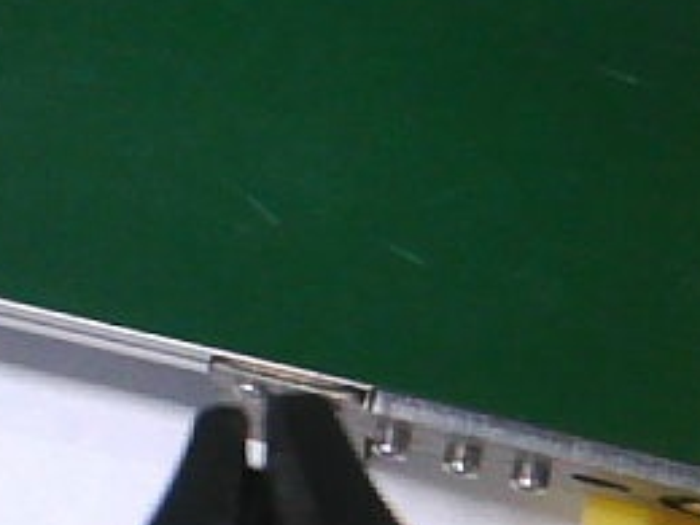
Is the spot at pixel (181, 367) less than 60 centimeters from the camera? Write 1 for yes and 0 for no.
1

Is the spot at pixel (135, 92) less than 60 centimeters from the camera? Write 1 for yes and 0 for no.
1

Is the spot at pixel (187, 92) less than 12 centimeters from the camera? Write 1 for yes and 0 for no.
0

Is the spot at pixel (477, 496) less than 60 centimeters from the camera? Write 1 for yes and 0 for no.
1

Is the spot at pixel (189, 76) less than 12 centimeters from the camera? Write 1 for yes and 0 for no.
0

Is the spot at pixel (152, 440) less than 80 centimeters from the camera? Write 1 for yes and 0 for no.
1

